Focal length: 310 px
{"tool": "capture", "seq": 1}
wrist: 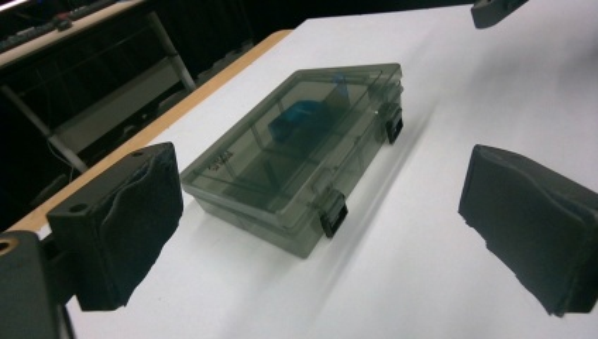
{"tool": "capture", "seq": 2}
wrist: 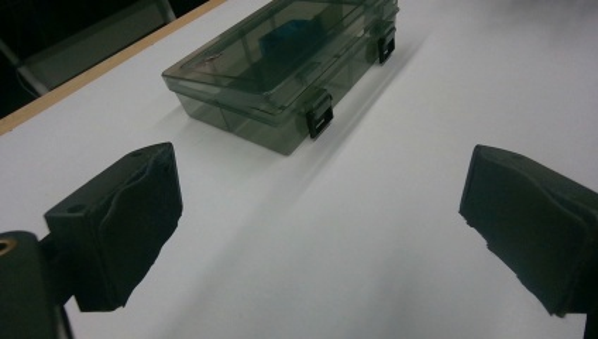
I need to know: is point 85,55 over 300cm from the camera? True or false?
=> false
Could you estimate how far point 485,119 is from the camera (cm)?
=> 23
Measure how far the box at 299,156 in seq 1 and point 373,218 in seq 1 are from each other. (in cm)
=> 10
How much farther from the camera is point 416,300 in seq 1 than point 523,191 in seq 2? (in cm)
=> 12
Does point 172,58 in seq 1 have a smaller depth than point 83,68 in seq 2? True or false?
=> false
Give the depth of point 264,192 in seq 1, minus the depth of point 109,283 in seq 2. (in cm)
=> 21
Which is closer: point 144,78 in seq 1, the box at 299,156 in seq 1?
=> box at 299,156 in seq 1
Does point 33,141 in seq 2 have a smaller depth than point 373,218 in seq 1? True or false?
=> false
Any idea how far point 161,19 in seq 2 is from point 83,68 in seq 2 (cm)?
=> 52
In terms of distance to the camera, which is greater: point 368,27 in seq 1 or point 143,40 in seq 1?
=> point 143,40 in seq 1
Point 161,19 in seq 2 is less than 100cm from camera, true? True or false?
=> false
